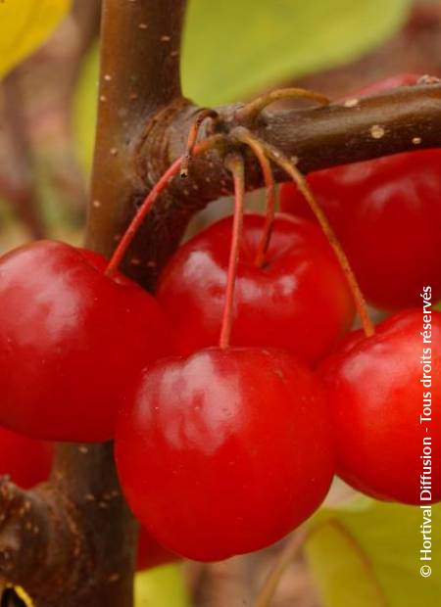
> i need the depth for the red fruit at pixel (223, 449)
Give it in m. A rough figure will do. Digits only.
0.22
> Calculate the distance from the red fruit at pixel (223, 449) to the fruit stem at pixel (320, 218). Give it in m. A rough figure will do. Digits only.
0.03
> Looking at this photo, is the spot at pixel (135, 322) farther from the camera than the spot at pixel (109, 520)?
No.
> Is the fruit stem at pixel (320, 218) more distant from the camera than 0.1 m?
Yes.
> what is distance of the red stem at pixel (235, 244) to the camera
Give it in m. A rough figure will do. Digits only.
0.22
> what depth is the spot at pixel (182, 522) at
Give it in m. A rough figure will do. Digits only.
0.22
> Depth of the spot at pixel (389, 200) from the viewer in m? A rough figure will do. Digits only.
0.25
